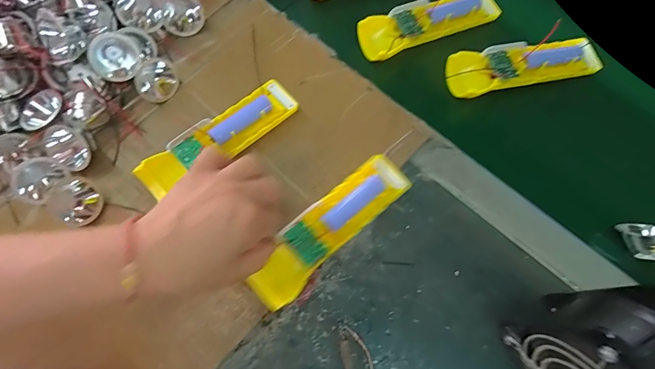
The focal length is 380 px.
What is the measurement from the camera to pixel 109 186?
0.373 meters

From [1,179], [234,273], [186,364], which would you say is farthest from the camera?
[1,179]

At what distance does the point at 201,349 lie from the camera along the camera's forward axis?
324mm

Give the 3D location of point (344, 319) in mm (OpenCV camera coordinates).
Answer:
(15, 120, 337)

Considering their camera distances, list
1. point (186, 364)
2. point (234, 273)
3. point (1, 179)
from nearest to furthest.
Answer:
point (234, 273), point (186, 364), point (1, 179)

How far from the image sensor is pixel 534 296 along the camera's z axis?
12.89 inches

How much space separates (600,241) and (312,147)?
0.941ft

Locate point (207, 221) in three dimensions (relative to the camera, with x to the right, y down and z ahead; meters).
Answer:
(-0.077, 0.024, 0.243)

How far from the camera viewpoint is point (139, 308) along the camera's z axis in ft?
1.078

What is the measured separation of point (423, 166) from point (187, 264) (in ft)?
0.781

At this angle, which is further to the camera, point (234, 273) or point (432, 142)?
point (432, 142)

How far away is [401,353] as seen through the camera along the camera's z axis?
32.8cm

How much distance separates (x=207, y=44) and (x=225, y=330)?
0.298 metres

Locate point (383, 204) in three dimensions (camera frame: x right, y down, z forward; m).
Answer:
(0.050, 0.018, 0.341)

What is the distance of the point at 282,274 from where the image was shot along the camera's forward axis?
311 mm

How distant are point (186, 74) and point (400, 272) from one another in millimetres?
303

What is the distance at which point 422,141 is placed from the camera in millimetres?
378

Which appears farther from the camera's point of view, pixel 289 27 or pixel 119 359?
pixel 289 27

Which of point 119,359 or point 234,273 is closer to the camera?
point 234,273

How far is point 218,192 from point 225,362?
0.163m

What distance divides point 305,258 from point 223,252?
0.277ft

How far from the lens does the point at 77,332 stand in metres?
0.320

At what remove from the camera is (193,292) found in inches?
9.65
